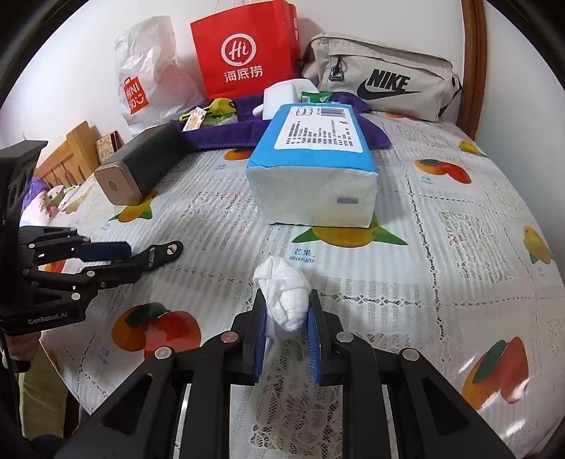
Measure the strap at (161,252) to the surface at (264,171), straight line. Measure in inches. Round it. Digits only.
4
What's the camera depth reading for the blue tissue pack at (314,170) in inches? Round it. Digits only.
5
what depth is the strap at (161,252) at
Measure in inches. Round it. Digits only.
6
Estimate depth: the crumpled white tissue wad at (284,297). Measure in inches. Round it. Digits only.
4
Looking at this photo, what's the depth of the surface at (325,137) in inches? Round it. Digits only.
6
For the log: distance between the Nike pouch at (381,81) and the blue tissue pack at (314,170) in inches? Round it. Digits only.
15
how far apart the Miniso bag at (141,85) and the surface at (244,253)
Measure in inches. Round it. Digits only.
21
